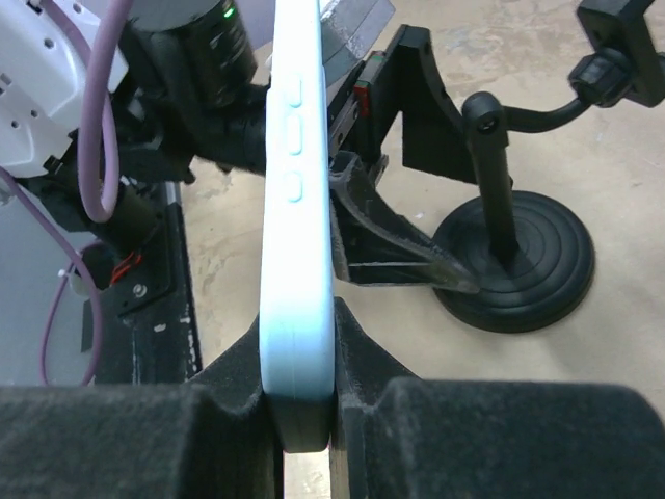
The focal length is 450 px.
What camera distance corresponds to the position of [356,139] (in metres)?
0.267

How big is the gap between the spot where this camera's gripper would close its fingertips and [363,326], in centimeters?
21.0

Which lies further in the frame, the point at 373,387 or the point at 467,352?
the point at 467,352

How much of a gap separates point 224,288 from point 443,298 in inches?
8.19

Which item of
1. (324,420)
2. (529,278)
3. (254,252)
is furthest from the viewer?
(254,252)

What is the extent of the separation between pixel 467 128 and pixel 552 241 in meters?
0.128

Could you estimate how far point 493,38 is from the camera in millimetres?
473

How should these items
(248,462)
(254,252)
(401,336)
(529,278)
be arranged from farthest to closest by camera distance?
(254,252) → (401,336) → (529,278) → (248,462)

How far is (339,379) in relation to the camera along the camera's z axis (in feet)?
0.264

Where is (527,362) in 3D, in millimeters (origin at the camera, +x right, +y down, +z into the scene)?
(126, 73, 294)

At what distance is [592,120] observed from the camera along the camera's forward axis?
375 mm

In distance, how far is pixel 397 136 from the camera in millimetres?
452

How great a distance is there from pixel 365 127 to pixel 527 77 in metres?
0.249

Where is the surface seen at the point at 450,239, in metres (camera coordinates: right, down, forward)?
(0.089, -0.007, 0.346)

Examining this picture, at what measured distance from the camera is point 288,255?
0.253 feet

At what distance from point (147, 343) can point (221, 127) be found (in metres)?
0.248

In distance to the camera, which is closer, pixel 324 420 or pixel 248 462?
pixel 248 462

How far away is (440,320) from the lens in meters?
0.332

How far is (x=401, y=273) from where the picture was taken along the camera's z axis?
275 millimetres

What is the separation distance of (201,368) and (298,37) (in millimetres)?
343

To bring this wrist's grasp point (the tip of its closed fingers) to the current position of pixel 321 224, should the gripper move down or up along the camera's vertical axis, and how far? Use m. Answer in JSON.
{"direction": "up", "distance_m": 0.022}

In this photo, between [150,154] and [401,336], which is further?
[401,336]

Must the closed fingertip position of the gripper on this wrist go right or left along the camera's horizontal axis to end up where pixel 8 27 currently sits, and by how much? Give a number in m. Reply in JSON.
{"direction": "left", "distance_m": 0.170}

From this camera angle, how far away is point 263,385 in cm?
7.5

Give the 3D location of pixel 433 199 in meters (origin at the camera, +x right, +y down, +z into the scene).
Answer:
(0.086, -0.043, 0.392)

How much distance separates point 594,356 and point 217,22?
11.35 inches

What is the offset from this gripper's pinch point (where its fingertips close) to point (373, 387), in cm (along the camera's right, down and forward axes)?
(1.5, 0.5, -7.4)
